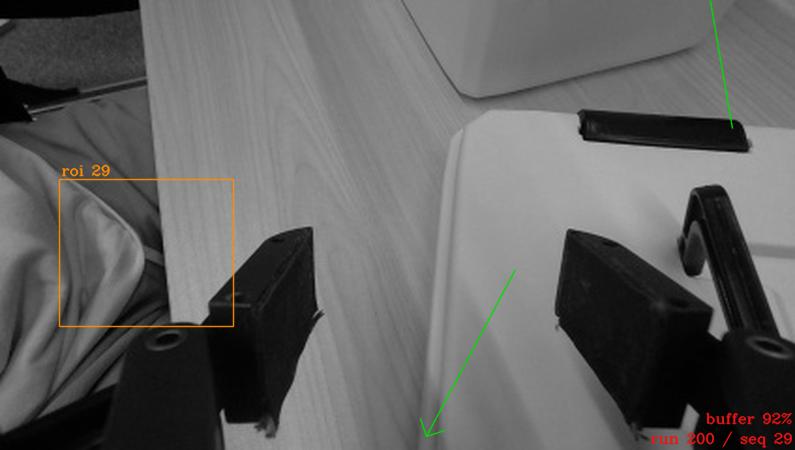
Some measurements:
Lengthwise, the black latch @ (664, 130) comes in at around 0.07 m.
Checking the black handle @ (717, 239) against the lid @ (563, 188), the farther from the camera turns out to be the lid.
